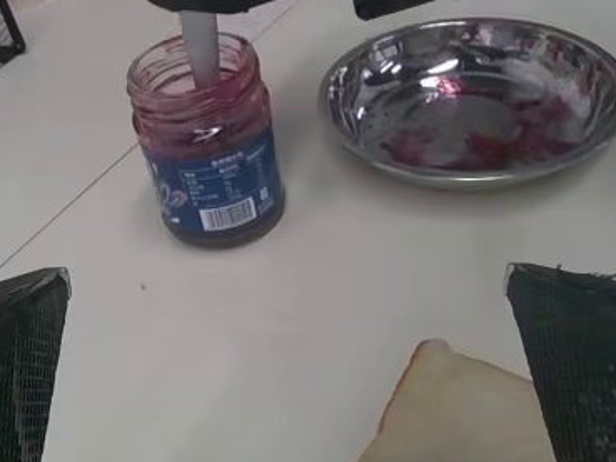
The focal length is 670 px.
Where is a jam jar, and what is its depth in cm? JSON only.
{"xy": [207, 142], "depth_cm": 26.1}
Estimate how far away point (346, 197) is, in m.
0.313
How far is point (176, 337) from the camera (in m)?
0.269
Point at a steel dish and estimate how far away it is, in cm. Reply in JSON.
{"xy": [476, 100], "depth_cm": 34.2}
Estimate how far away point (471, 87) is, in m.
0.349
